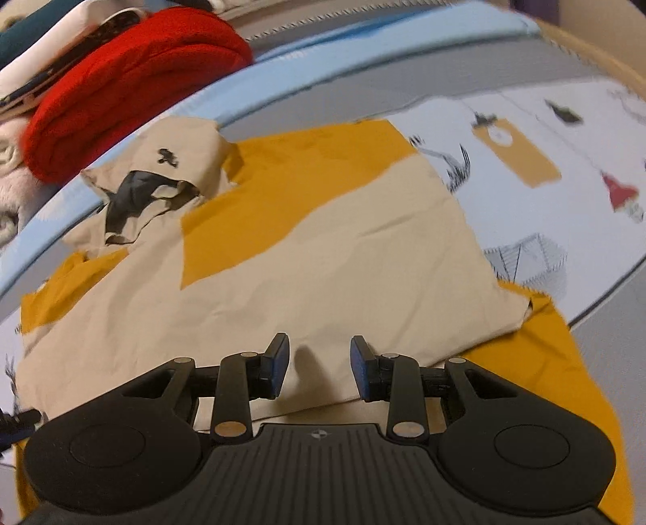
- Depth of point [435, 280] from the viewer? Answer in cm. No need to be exact. Leave out the unit.
= 18
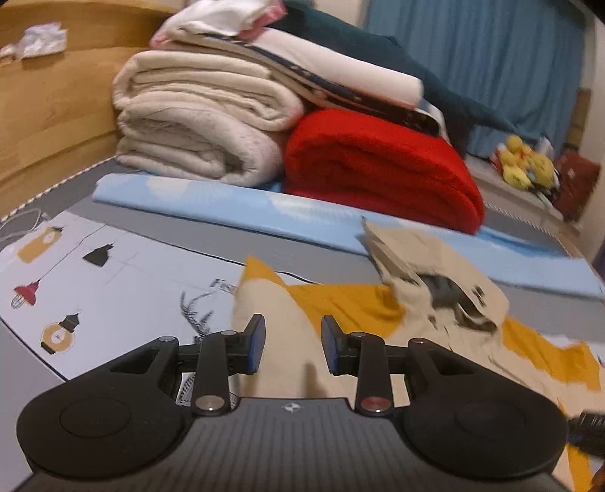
- Depth of point [82, 187] from the viewer? Answer in cm. No need to be exact. Leave out the unit.
= 62
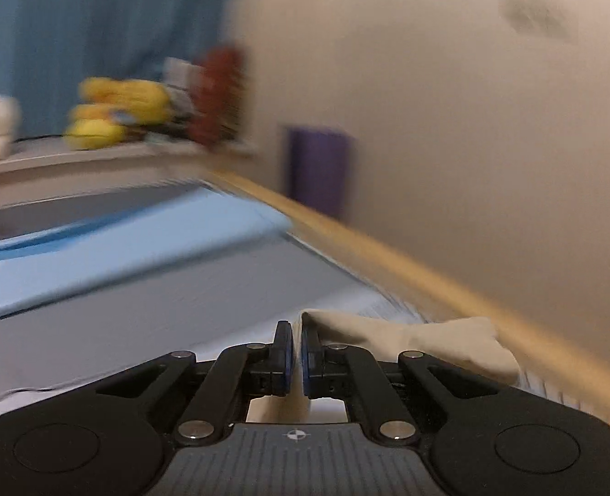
- Depth of point [160, 371] from the viewer? Answer in cm. No need to be exact. Leave out the unit.
= 8
